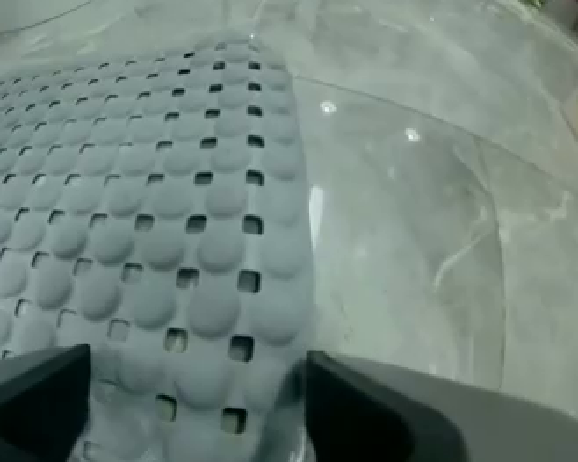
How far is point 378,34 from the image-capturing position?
276mm

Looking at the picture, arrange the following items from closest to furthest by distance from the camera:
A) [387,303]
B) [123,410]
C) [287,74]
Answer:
[123,410] < [387,303] < [287,74]

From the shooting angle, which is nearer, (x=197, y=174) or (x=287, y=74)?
(x=197, y=174)

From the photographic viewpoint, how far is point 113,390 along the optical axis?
8.5 centimetres

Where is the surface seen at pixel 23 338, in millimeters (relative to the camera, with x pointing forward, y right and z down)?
(80, -122, 56)

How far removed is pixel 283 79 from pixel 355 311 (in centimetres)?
17.2

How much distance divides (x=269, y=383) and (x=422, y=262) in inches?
3.90

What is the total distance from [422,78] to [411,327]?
23.0 centimetres

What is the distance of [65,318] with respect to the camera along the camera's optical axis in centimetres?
9.1

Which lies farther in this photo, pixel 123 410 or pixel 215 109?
pixel 215 109

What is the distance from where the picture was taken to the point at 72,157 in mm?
129

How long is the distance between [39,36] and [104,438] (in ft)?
1.575

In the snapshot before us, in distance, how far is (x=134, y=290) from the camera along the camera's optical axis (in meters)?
0.106

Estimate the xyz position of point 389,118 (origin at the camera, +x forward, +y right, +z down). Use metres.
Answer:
(0.196, 0.078, -0.081)

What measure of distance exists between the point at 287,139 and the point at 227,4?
10.23 inches

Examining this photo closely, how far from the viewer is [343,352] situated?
0.116m

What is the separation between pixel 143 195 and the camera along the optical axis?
0.418 ft

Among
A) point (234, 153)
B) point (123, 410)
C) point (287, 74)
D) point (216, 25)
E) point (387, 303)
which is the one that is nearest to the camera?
point (123, 410)

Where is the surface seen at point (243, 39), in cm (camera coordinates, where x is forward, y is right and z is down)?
(22.3, -3.2, -18.5)

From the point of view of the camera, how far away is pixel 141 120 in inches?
6.01

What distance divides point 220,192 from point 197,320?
0.068 m

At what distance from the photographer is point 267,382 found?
0.103m

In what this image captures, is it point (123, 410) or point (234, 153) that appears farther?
point (234, 153)
